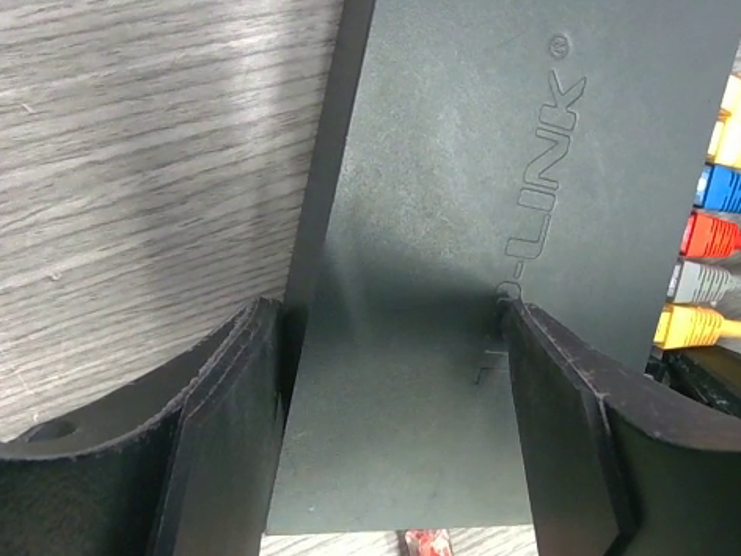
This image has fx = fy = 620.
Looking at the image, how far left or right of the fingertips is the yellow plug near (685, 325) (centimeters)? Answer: 8.5 to the right
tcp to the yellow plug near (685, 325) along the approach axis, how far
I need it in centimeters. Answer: 1.6
